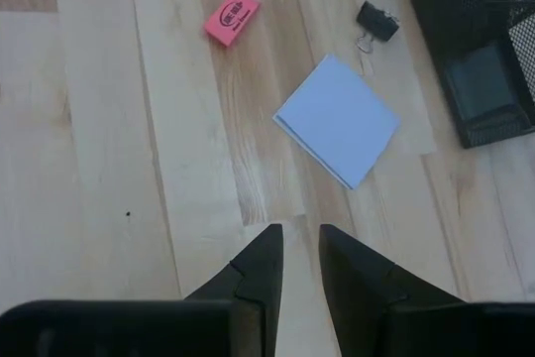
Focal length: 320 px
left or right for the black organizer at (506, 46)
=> right
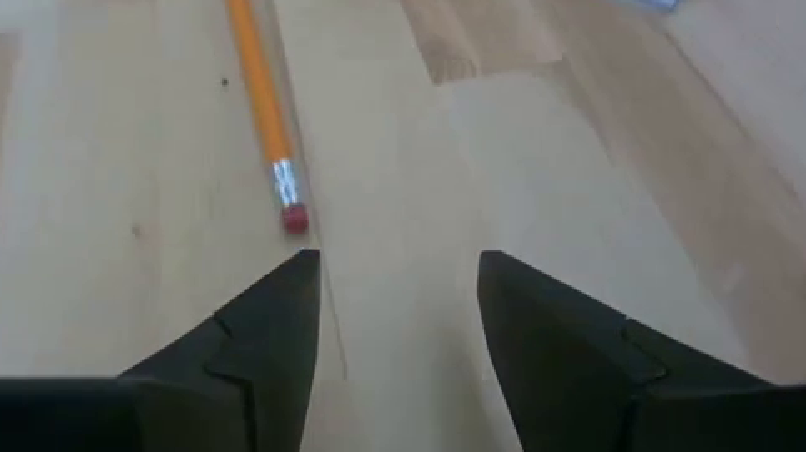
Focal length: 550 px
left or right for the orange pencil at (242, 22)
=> left
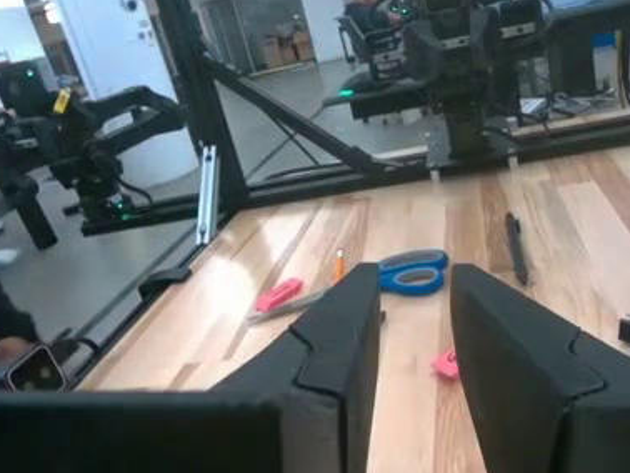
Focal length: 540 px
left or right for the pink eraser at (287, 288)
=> left
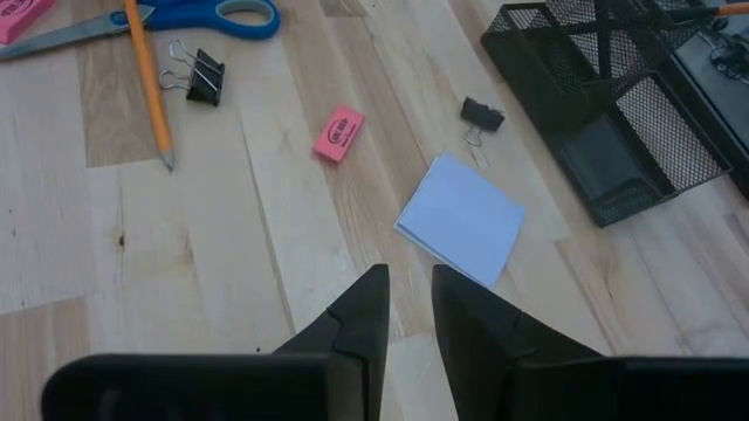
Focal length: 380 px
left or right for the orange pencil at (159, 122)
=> left
